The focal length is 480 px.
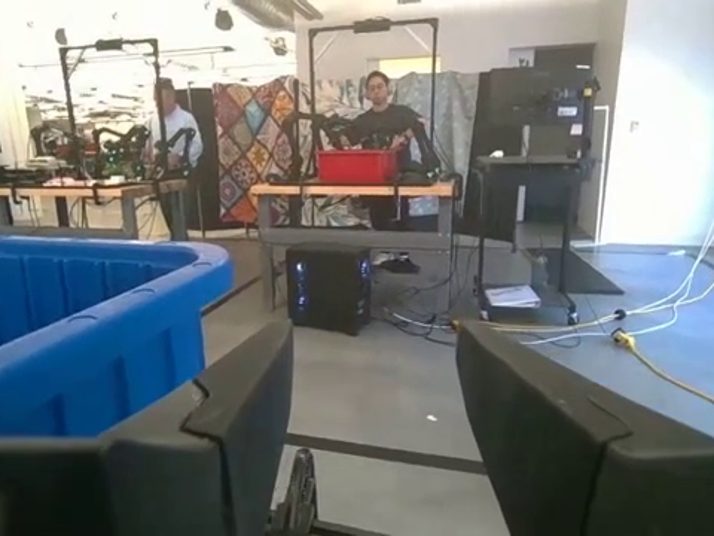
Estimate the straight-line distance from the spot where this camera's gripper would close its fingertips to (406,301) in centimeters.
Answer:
301.3

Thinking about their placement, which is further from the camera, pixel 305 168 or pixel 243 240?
pixel 243 240

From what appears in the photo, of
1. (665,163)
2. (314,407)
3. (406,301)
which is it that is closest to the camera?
(314,407)

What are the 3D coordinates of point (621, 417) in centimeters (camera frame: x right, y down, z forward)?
(3.5, 2.0, 6.6)

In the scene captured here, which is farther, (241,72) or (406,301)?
(241,72)

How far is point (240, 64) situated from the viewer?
441.4cm

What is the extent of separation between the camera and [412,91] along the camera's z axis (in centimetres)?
345.7

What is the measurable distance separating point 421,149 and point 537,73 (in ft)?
2.65

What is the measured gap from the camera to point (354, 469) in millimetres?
1690

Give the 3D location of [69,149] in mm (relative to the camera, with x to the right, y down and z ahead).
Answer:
(-2034, -836, 3281)

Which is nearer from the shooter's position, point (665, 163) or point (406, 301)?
point (406, 301)

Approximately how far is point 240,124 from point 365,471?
4539 millimetres

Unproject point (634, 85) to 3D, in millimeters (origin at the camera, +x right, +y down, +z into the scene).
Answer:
(2352, -1550, 4181)

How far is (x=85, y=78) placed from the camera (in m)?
3.53

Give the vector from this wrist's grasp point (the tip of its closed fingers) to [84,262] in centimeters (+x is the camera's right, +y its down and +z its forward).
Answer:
(-17.4, -2.1, 18.0)

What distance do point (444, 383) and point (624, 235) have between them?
3.22 metres

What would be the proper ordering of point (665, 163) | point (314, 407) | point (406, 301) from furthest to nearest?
point (665, 163) > point (406, 301) > point (314, 407)

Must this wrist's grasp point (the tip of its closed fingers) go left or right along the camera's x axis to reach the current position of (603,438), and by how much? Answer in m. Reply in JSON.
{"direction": "right", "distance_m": 0.025}

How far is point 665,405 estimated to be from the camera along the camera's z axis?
2.08m

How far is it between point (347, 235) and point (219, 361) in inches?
113.55

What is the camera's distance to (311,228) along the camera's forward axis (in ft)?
10.24

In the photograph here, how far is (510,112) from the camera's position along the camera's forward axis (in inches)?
112.43

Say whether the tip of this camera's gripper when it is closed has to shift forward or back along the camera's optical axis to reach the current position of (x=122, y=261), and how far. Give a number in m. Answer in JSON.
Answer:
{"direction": "forward", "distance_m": 0.176}

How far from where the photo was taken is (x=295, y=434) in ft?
6.20

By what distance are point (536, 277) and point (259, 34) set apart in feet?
10.75

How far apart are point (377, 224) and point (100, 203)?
5.933 ft

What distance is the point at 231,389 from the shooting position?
7.1 centimetres
